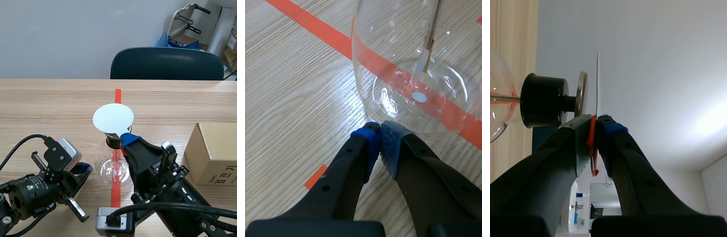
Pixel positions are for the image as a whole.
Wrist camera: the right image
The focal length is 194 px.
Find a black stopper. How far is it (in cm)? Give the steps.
Position in the image: (542, 100)
Edges: (553, 77), (555, 126)
Size in the image = sqrt((555 - 553)^2 + (126 - 77)^2) = 49 px
Physical size ≈ 3.3 cm
Distance from the camera = focal length * physical size / size in the image = 194 * 3.3 / 49 = 13.1 cm
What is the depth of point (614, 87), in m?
1.350
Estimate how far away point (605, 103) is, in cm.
150.3
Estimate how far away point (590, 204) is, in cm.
239.5
